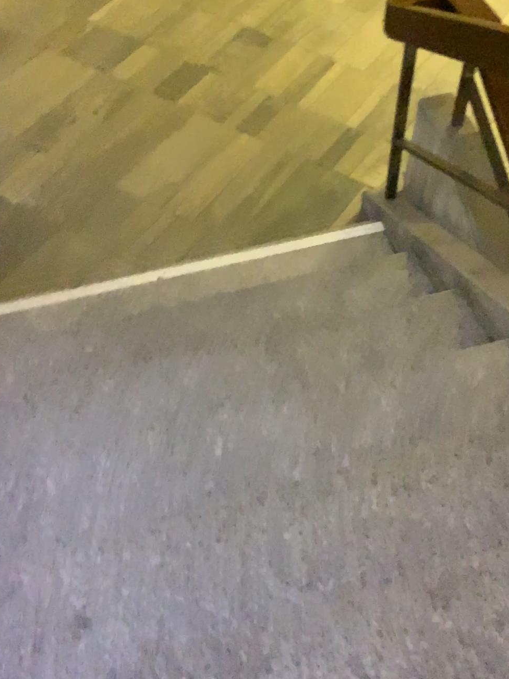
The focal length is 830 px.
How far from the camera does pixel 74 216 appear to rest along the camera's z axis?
348cm

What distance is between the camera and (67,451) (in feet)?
7.29

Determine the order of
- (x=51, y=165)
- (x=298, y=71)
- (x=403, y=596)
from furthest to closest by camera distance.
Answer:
(x=298, y=71), (x=51, y=165), (x=403, y=596)

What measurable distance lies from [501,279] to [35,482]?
146 cm

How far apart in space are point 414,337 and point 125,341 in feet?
3.06

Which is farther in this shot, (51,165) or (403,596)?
(51,165)

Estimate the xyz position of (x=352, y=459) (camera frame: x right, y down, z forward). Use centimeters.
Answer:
(24, 29, 203)

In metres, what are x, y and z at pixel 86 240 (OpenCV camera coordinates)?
(-0.68, -0.40, 3.38)

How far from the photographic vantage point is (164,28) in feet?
14.1

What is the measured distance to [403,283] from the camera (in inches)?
110

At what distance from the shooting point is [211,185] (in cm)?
358

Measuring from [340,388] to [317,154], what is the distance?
5.50ft

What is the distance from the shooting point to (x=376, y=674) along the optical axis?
1502mm

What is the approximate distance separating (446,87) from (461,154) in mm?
684

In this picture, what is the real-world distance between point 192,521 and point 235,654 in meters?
0.40

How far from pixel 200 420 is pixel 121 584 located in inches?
23.3

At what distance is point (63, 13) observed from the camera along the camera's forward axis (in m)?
4.41

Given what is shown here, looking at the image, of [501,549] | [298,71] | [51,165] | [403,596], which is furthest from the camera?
[298,71]

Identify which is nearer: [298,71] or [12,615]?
[12,615]

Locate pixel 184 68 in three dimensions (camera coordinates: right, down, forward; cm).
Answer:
(-36, -136, 410)

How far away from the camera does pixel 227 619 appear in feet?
5.54

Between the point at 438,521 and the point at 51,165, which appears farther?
the point at 51,165

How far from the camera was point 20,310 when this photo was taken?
3.08 m
